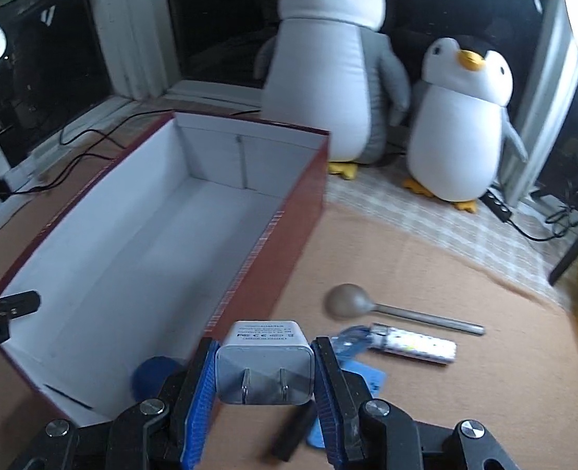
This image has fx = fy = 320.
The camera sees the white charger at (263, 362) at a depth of 10 cm.
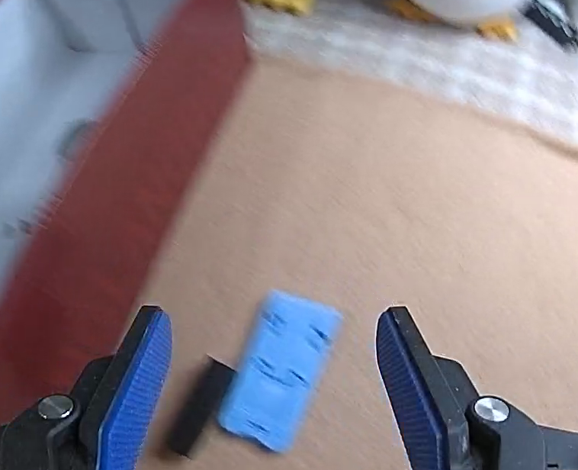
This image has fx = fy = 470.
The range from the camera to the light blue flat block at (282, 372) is 23 cm.
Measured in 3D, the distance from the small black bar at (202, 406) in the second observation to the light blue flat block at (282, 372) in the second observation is 4 cm.
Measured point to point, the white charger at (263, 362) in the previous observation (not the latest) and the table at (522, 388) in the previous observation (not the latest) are 29 cm apart.
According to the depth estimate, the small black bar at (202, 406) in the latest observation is 22 cm from the camera.
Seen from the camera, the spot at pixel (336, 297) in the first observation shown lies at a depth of 30 cm.
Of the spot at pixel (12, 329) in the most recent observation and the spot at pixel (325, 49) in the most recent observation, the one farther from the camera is the spot at pixel (325, 49) in the most recent observation.
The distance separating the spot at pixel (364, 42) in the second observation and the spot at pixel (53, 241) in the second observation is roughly 28 cm.
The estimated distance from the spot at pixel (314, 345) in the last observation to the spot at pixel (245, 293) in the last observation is 5 cm.
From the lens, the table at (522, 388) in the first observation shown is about 23 cm away.
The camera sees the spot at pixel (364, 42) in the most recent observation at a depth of 34 cm.
